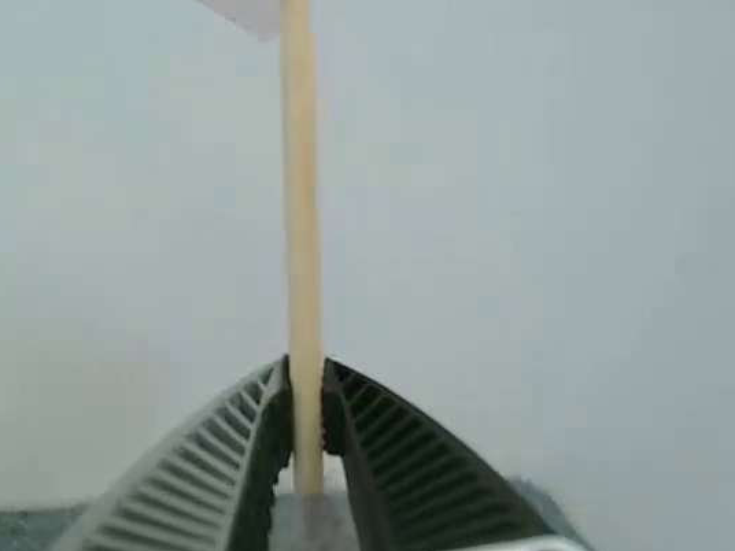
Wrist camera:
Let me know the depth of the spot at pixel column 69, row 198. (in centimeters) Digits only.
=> 33.8
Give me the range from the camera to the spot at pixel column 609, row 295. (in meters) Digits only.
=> 0.632
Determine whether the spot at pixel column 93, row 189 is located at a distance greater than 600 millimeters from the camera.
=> nope
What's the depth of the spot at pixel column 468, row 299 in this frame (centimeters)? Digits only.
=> 56.2
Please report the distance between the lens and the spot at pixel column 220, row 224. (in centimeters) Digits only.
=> 39.3
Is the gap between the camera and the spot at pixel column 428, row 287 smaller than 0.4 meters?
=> nope
